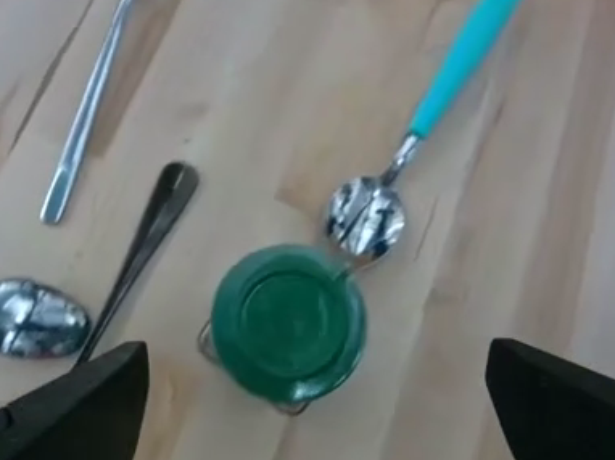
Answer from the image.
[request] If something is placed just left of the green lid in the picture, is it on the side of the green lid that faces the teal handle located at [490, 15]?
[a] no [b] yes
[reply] [a] no
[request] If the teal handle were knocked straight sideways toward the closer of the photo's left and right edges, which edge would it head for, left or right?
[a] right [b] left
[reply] [a] right
